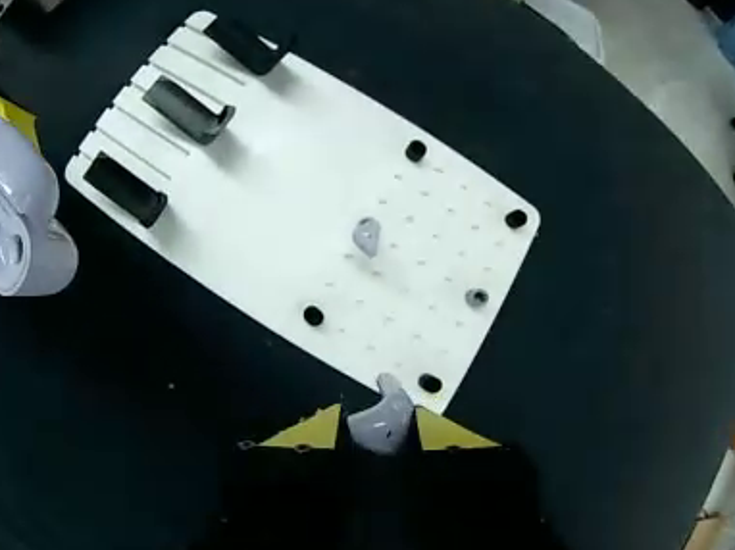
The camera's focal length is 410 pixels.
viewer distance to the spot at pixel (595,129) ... 0.29 m.
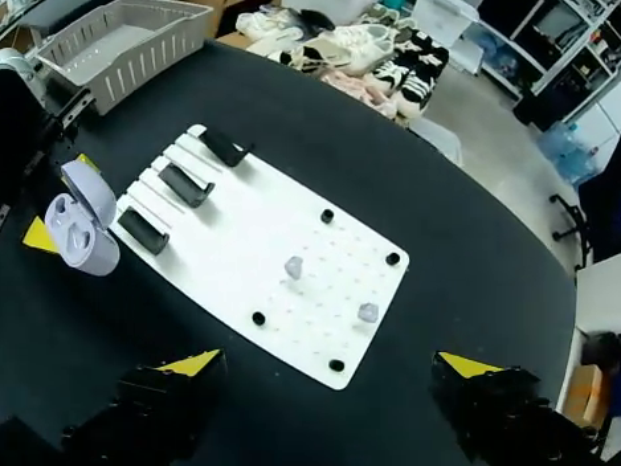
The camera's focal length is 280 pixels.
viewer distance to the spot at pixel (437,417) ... 0.23 m.
